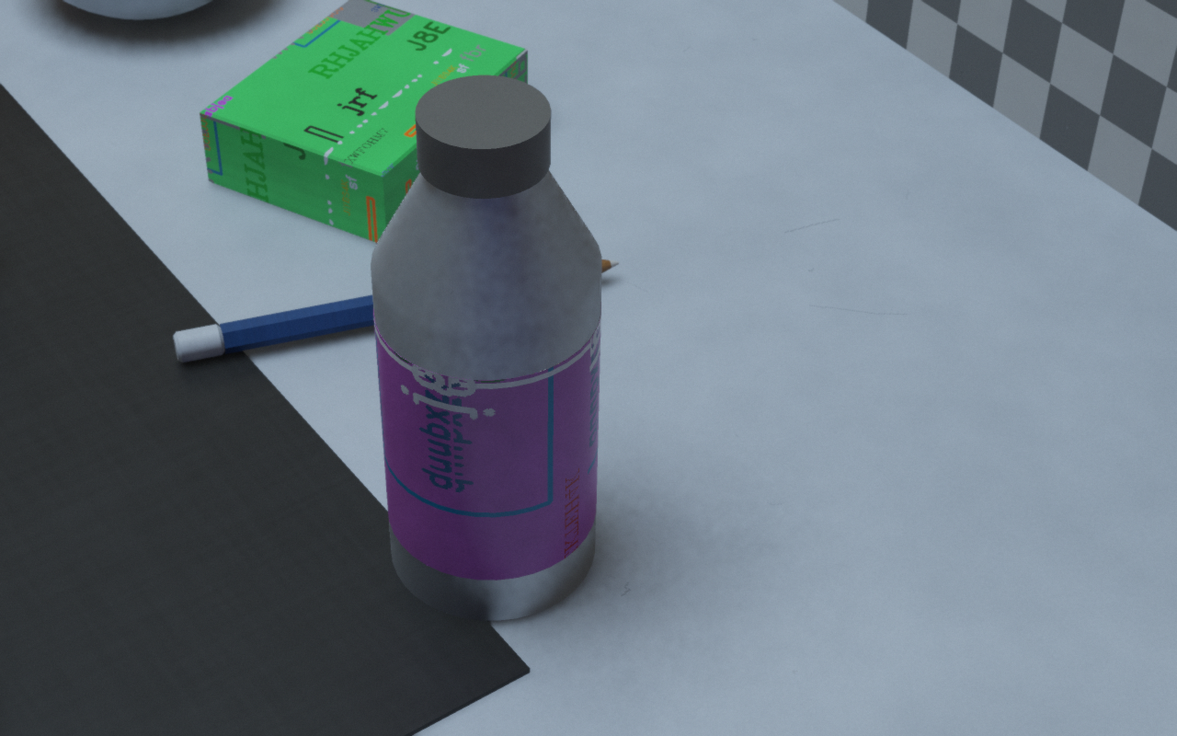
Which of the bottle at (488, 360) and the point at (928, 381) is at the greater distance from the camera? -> point at (928, 381)
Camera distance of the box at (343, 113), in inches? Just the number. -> 25
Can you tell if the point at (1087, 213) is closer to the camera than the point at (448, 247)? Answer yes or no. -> no
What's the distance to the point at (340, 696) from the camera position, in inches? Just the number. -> 19
